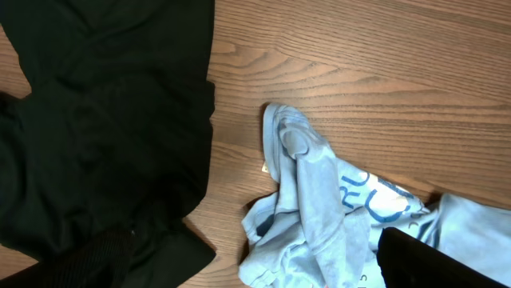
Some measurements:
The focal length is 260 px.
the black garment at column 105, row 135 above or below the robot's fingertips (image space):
above
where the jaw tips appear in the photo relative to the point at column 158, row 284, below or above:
above
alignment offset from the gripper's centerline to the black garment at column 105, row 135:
left by 18.3 centimetres; down by 5.6 centimetres
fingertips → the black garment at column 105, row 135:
28.8 centimetres
